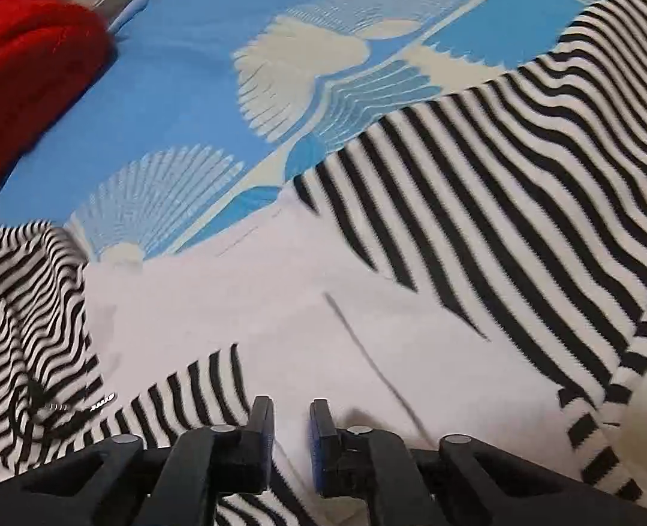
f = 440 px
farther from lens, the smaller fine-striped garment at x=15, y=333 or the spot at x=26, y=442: smaller fine-striped garment at x=15, y=333
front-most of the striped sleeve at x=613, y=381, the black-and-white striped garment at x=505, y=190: striped sleeve
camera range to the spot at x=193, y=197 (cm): 33.2
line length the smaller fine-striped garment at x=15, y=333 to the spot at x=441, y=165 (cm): 36.9
